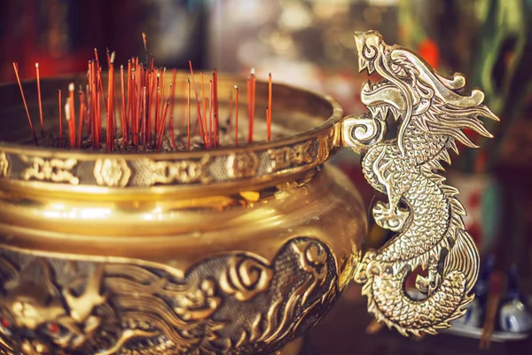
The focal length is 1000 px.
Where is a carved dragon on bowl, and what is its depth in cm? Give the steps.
Location: (415, 185)
Edges: (404, 50), (428, 332)
Span in the image = √((428 - 404)² + (332 - 50)²) = 283 px
Real span ≈ 27.0 cm
Distance from the camera = focal length · real span / span in the image = 1000 · 27.0 / 283 = 95.4 cm
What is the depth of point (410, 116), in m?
0.945
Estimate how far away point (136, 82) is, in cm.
101.1
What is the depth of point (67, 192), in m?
0.830
